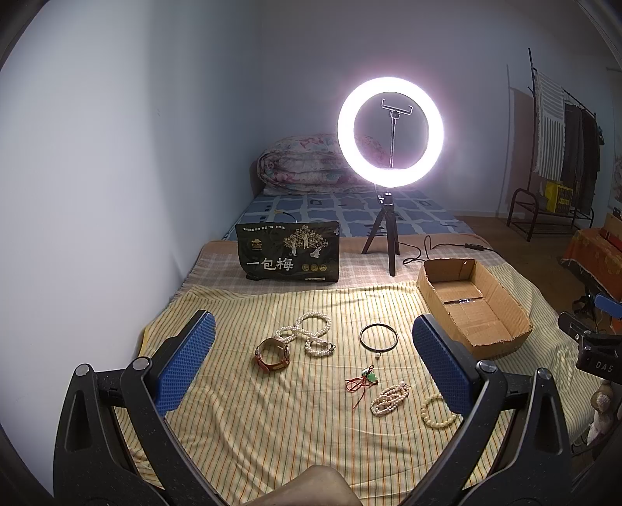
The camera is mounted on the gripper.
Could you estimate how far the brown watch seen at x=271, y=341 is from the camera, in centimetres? 38.5
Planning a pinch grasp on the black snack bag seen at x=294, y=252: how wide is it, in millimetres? 135
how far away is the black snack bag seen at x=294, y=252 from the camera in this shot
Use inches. 21.4
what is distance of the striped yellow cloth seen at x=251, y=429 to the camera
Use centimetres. 25.0
